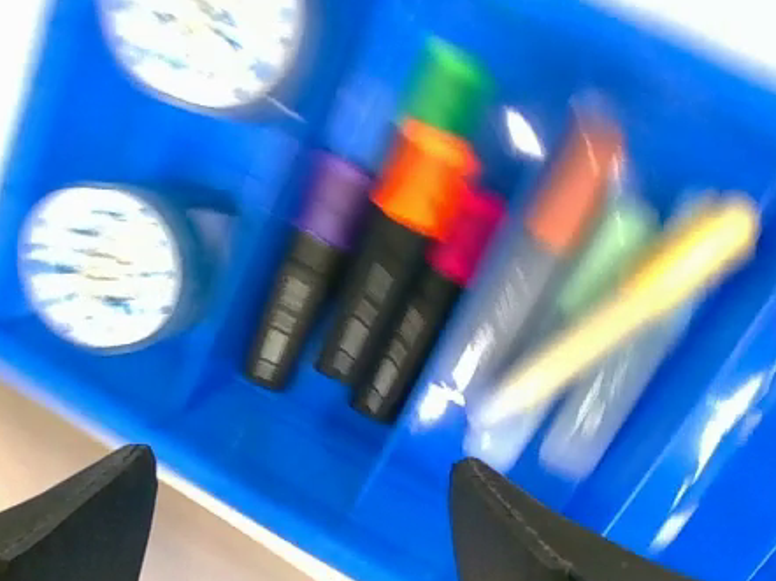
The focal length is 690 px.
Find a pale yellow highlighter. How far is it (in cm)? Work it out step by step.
Pixel: (710, 241)
Endpoints: (469, 412), (758, 210)
Apparent size = sqrt((758 - 469)^2 + (412 - 210)^2) = 353 px
True size ≈ 12.2 cm
Distance from the camera = focal length * true size / apparent size = 690 * 12.2 / 353 = 23.8 cm
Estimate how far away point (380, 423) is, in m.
0.310
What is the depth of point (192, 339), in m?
0.280
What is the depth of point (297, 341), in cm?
30.5
